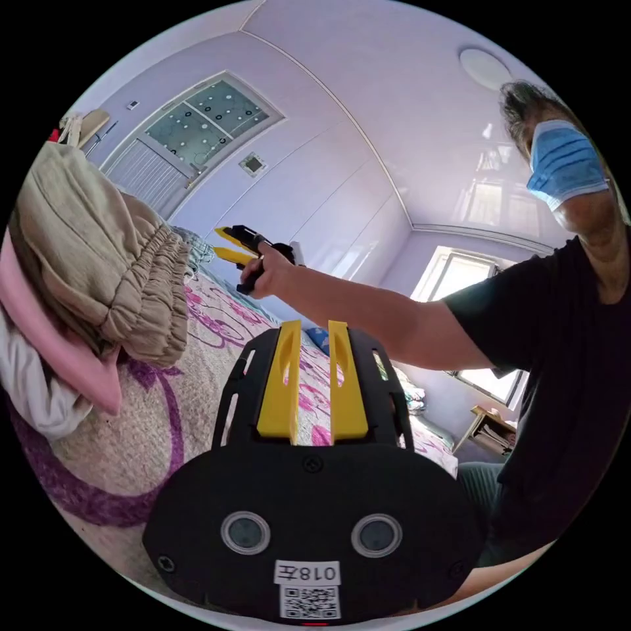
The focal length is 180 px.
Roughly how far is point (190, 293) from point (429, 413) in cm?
178.9

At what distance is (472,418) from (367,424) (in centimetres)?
176.7

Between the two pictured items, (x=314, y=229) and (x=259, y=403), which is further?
(x=314, y=229)

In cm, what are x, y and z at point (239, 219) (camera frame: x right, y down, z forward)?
(-60.7, -76.2, 121.4)

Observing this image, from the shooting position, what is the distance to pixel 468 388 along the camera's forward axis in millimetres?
1201

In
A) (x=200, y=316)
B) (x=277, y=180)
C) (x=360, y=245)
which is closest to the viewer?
(x=200, y=316)

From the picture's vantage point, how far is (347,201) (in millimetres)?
1642

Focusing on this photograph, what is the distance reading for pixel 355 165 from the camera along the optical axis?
5.025 ft

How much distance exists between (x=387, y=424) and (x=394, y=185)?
2725mm

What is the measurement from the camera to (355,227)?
1802 millimetres

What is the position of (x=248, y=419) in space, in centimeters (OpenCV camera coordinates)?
(-2.8, 3.9, 6.3)

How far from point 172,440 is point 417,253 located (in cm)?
271.2

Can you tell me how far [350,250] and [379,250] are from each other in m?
0.497

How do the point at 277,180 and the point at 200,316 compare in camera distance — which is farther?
the point at 277,180

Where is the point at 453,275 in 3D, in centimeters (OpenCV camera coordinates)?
(161.0, -52.7, 183.2)

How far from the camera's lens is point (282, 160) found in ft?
3.889

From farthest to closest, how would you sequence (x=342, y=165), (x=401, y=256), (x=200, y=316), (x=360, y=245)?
1. (x=401, y=256)
2. (x=360, y=245)
3. (x=342, y=165)
4. (x=200, y=316)

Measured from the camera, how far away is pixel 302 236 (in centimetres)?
154.1

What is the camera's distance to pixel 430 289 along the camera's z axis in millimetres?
1945

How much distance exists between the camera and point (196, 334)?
9.34 inches

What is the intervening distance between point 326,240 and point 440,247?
61.21 inches

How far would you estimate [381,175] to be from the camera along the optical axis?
174.6cm

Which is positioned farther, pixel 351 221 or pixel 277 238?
pixel 351 221
